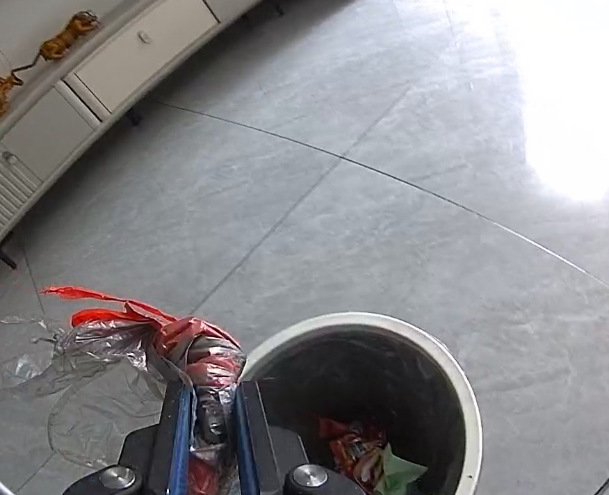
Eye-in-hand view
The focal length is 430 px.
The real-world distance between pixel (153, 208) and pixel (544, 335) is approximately 1.00 m.
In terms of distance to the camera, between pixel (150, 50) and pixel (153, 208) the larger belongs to pixel (150, 50).
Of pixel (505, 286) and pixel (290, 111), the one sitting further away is pixel (290, 111).
